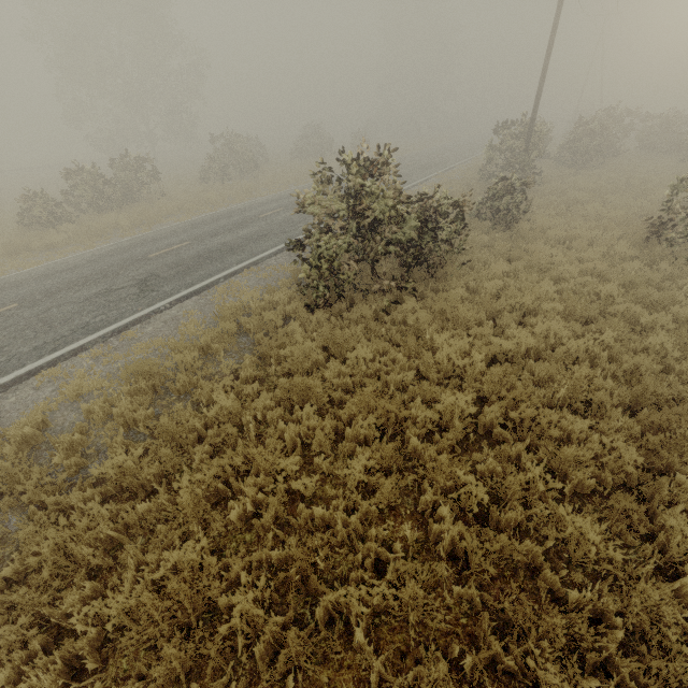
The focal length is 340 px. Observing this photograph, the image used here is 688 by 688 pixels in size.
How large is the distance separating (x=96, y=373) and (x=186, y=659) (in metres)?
5.85

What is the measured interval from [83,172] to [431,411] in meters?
22.3

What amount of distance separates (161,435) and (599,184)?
23241mm

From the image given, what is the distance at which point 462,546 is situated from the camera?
3.79 m

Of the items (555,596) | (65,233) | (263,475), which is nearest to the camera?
(555,596)

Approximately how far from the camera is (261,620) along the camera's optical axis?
3379 mm

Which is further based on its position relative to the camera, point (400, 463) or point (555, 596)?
point (400, 463)

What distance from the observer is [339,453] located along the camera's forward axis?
17.6ft

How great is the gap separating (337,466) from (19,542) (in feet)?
13.1

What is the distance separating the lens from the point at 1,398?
21.8ft

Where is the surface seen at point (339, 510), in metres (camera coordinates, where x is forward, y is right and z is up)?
(4.52, -0.06, -2.18)

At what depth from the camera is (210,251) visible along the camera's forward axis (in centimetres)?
1270

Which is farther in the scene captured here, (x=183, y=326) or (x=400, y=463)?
(x=183, y=326)

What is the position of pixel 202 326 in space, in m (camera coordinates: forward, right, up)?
(8.51, -3.50, 0.44)

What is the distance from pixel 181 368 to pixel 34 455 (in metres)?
2.49

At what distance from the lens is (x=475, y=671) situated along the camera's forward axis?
304 cm

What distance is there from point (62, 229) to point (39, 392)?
525 inches

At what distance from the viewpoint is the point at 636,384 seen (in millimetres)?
5840

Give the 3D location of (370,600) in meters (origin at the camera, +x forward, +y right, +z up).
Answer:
(3.49, 0.27, -2.60)

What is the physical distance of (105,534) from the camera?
427 cm

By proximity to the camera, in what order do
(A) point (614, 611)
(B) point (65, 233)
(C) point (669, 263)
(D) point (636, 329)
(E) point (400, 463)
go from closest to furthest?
(A) point (614, 611)
(E) point (400, 463)
(D) point (636, 329)
(C) point (669, 263)
(B) point (65, 233)

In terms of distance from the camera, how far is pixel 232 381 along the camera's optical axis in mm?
6957

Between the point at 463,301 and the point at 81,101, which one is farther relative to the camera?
the point at 81,101
